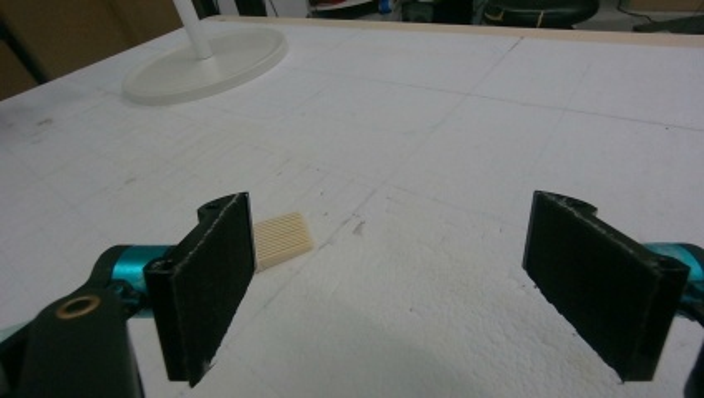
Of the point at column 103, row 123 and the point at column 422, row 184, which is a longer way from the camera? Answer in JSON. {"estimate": "point at column 103, row 123"}
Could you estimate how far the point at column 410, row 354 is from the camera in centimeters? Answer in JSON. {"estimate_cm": 14.1}
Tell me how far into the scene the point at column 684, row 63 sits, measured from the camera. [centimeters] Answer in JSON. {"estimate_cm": 26.3}
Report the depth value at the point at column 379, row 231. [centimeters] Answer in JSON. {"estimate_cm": 19.3}
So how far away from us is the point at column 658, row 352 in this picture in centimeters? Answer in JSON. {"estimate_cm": 6.5}
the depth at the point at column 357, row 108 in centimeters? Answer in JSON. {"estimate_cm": 30.3}
